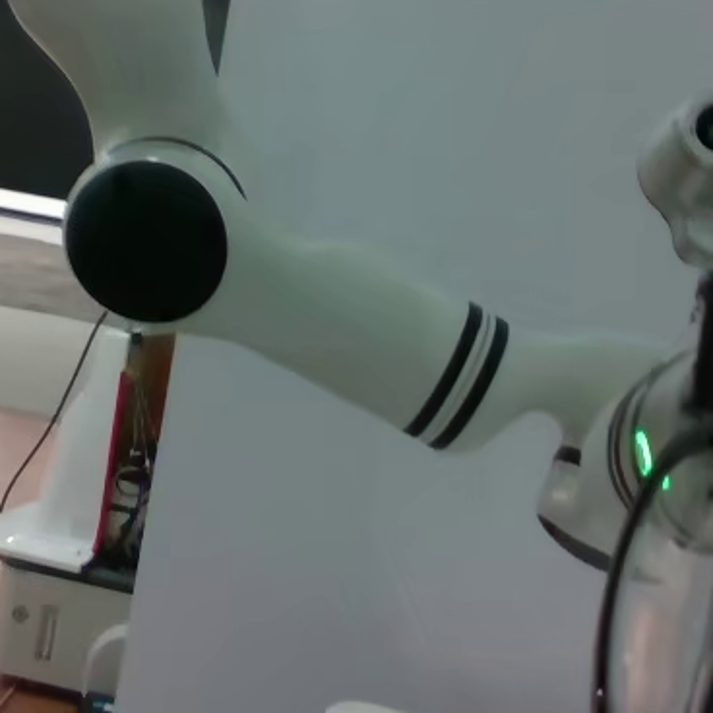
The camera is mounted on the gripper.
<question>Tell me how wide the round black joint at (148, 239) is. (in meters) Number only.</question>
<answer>0.052</answer>
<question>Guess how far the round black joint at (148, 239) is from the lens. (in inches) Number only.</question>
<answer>15.1</answer>
